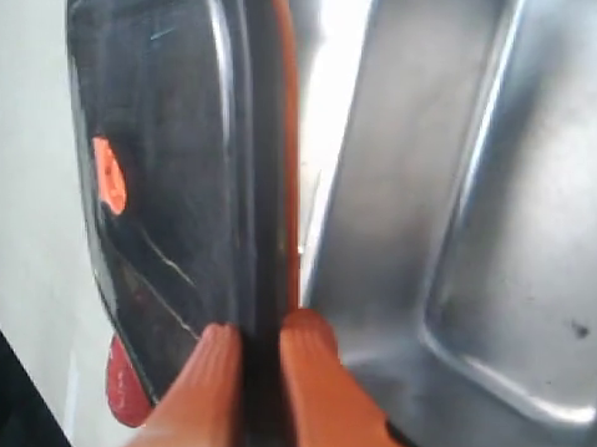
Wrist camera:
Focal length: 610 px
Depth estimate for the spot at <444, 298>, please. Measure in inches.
Roughly 8.0 inches from the viewpoint.
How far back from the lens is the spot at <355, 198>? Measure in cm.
Depth: 18.4 centimetres.
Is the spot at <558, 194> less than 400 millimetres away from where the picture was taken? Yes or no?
Yes
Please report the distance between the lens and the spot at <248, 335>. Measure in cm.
It's about 10.8 centimetres away.
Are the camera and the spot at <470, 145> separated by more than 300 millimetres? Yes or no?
No
